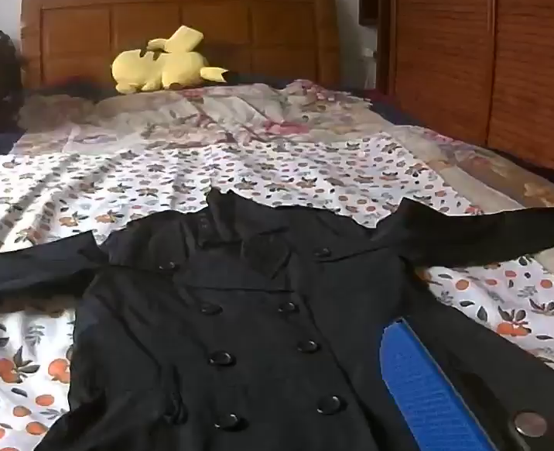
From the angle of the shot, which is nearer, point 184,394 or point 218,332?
point 184,394

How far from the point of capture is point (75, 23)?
1877 millimetres

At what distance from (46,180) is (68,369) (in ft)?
2.130

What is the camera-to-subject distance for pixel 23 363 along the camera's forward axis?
0.472 metres

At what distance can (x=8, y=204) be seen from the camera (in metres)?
0.863

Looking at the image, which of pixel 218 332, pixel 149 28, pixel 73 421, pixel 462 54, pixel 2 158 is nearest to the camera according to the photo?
pixel 73 421

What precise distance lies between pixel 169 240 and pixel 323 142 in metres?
0.761

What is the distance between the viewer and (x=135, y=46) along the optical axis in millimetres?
1964

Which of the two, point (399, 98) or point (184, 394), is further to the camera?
point (399, 98)

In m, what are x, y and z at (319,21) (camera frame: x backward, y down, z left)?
(-2.179, -0.983, -0.235)

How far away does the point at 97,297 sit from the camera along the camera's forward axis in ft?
1.870

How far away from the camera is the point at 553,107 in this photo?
1.070 meters

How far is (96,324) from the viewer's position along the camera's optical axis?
520mm

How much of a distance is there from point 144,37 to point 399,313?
183.9 centimetres

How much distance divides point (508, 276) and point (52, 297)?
681 mm

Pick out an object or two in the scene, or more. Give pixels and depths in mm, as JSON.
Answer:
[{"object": "wooden headboard", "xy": [183, 15], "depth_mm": 1997}, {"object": "black double-breasted coat", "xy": [230, 349], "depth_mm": 519}, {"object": "yellow plush toy", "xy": [163, 59], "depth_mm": 1882}]

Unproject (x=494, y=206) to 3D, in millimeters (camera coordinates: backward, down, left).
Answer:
(-890, -30, -443)

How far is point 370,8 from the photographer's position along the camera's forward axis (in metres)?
2.202
